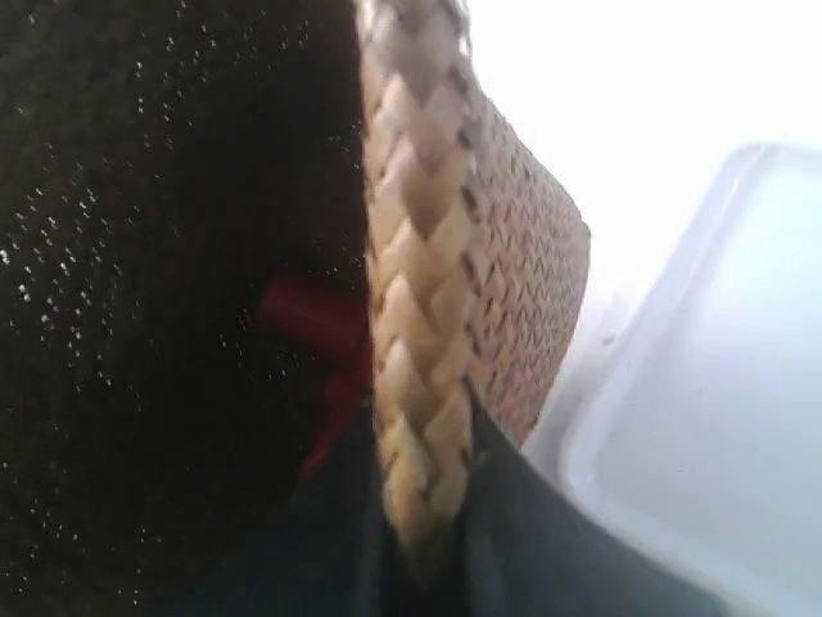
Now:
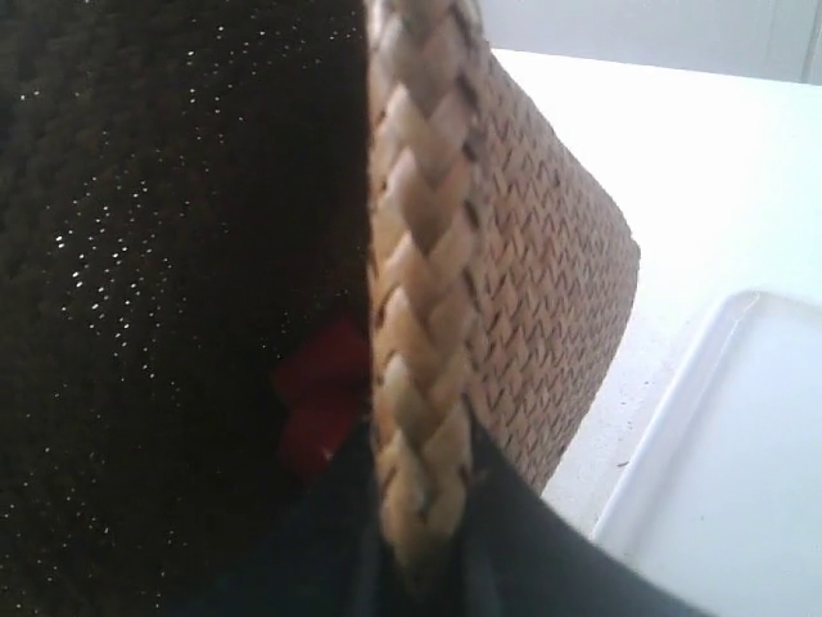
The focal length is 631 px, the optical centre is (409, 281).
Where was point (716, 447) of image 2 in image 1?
[707, 352]
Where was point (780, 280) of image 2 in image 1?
[781, 165]
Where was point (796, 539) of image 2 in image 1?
[798, 450]
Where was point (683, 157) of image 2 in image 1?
[674, 31]
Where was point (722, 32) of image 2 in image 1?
out of view
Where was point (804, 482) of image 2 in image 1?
[807, 387]
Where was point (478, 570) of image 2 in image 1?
on the gripper
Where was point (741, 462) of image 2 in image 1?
[736, 367]
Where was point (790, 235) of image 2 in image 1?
[793, 115]
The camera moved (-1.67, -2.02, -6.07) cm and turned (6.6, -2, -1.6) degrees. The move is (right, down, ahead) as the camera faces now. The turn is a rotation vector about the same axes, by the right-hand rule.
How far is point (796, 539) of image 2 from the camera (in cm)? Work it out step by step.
Match in image 1: (798, 450)
Lens distortion: small
Corrected for the turn = (798, 450) rotated by (-6.6, 2, 1.6) degrees = (839, 548)
Shift in x = 839 - 796 = 43 px
Pixels from centre = 839 - 409 = 430 px
Depth = (focal length * move right - pixels from centre * move ahead) / shift = (631 * (-1.67) - 430 * (-6.07)) / 43 = (-1053.77 - (-2610.1)) / 43 = 1556.33 / 43 = 36.2 cm
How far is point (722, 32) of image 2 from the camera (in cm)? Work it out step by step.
Match in image 1: out of view, so can't triangulate
Depth by eye ≈ 62.7 cm
